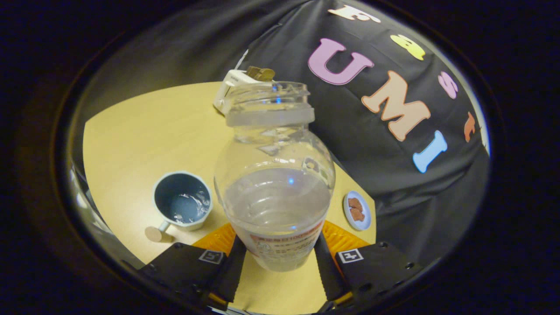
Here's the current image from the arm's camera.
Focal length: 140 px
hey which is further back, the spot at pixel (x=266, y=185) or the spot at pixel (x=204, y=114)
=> spot at pixel (x=204, y=114)
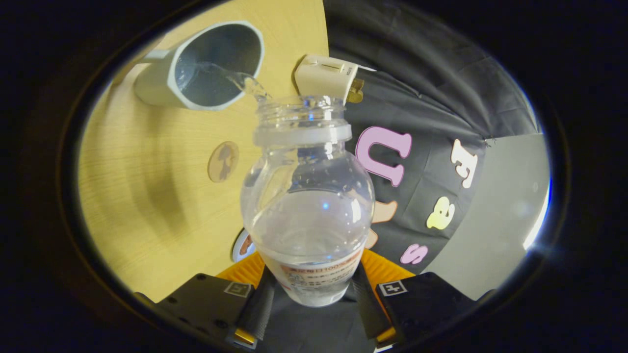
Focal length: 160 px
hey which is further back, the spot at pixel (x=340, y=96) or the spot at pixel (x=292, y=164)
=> spot at pixel (x=340, y=96)
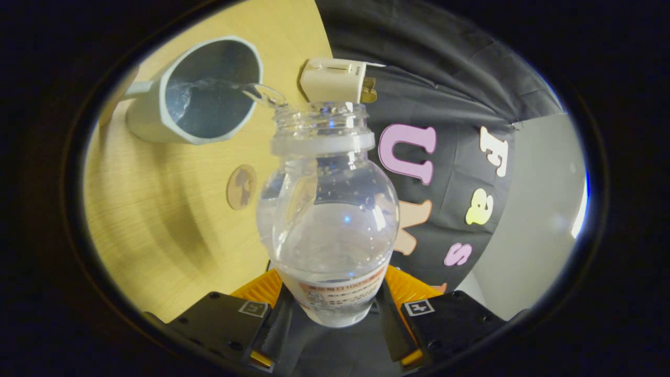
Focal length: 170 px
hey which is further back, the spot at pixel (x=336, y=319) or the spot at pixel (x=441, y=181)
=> spot at pixel (x=441, y=181)
